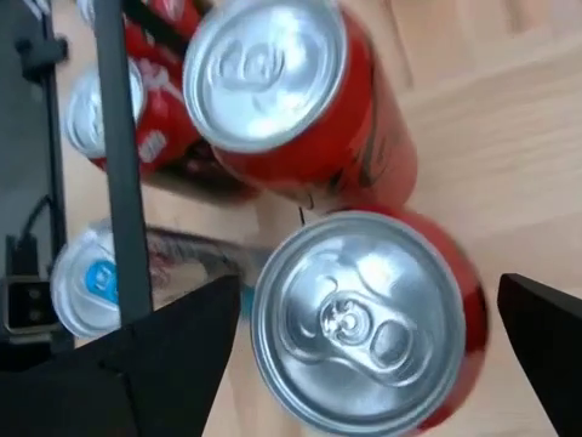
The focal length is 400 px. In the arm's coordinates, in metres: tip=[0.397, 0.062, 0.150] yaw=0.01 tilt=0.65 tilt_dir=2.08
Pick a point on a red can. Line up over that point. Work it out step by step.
Red can: pixel (358, 322)
Going straight down, the gripper lands at: (374, 288)
Offset right in the picture: about -0.001 m
Offset up in the picture: about -0.008 m
Picture right, in the arm's axes = (cos(yaw), sin(yaw)) = (cos(0.01), sin(0.01)) = (1.000, 0.010)
Picture up, in the arm's axes = (-sin(yaw), cos(yaw)) = (-0.010, 1.000)
Move = offset right * picture right + offset up * picture up = -0.001 * (1.000, 0.010) + (-0.008) * (-0.010, 1.000) = (-0.001, -0.008) m
Goal = tip + move = (0.397, 0.062) + (-0.001, -0.008) = (0.396, 0.054) m
Length of the move = sqrt((-0.001)^2 + (-0.008)^2) = 0.008 m
Lined up before the move (within 0.02 m)? 0.008 < 0.02, so yes
